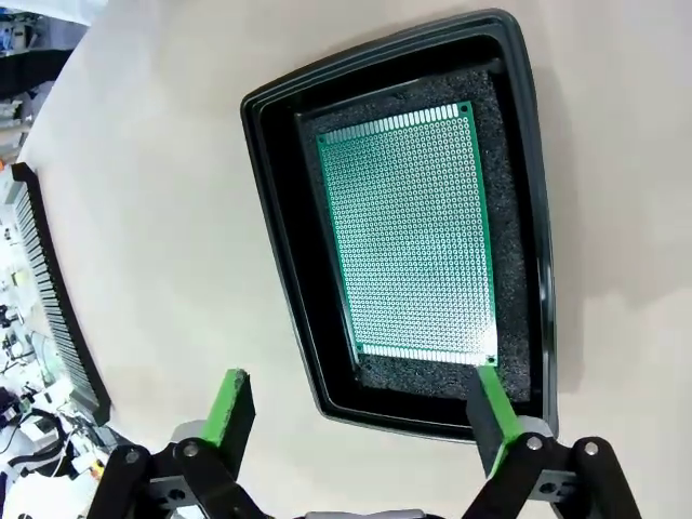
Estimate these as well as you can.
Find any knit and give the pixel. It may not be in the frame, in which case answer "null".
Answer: null
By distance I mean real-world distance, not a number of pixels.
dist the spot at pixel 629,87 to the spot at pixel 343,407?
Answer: About 0.22 metres.
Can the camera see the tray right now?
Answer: Yes.
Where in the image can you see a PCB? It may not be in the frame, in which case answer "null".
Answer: 411,238
